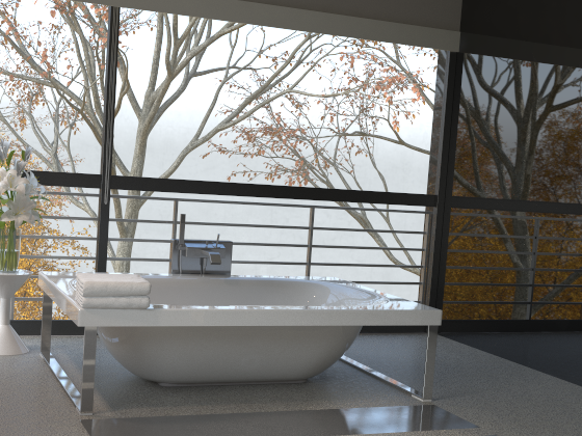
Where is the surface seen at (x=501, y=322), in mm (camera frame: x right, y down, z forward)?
(1467, 729, 6419)

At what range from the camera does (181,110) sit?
313 inches

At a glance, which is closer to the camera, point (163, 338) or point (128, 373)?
point (163, 338)

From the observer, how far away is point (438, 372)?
5.77 meters

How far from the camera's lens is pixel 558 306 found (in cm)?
588

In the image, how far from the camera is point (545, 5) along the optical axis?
6.15 meters

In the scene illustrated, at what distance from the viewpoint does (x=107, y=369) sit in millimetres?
5225

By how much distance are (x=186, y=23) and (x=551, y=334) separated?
420 cm

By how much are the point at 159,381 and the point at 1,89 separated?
3.59m

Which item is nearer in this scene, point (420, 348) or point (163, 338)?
point (163, 338)

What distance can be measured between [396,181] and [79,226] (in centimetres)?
314

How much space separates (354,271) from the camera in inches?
344

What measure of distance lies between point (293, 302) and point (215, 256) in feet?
1.91

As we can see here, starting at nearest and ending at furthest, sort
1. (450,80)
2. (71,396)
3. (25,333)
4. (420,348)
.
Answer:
(71,396) → (25,333) → (420,348) → (450,80)

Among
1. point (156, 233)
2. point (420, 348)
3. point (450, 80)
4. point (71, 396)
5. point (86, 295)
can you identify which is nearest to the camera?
point (86, 295)

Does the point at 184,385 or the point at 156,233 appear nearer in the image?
the point at 184,385

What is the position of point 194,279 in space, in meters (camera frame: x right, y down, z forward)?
(-0.59, 0.38, 5.64)

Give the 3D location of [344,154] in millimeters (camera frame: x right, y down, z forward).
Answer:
(500, -597, 8653)

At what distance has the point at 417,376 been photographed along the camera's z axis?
5.61 metres

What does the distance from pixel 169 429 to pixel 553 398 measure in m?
2.36

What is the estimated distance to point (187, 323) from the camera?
14.5 feet

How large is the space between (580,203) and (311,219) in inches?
187

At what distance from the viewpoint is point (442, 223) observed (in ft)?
23.5
